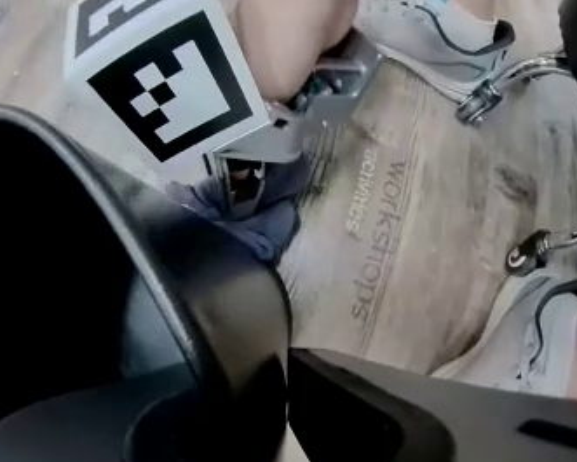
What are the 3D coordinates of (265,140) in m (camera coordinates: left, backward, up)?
(0.012, -0.134, 0.048)

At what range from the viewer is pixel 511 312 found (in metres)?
0.234

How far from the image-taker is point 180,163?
0.123m

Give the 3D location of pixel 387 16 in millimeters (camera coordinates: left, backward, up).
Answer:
(-125, -260, 265)

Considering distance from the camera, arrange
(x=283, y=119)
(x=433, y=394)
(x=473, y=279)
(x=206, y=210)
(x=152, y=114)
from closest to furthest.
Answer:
(x=433, y=394) < (x=152, y=114) < (x=283, y=119) < (x=206, y=210) < (x=473, y=279)

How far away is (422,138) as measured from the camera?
1.017 feet

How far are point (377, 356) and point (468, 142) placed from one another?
30.2 centimetres

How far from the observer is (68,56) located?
0.071 meters

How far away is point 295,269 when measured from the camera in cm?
29.1

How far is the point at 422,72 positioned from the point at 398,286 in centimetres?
28.7

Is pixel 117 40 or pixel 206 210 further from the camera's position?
pixel 206 210

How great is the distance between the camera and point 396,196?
30.1 cm

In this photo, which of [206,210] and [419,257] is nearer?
[206,210]

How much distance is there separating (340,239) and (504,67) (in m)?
0.302

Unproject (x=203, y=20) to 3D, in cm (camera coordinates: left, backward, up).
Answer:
(3.0, -7.4, 7.4)

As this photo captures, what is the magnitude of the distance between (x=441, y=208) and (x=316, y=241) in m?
0.162

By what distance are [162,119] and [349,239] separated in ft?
0.776

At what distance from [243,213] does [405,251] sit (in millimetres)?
193

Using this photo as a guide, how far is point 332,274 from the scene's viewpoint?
0.951 feet

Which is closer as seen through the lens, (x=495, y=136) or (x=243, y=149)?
(x=243, y=149)

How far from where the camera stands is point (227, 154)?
0.131m

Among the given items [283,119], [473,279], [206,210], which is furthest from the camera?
[473,279]

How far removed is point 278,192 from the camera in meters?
0.237
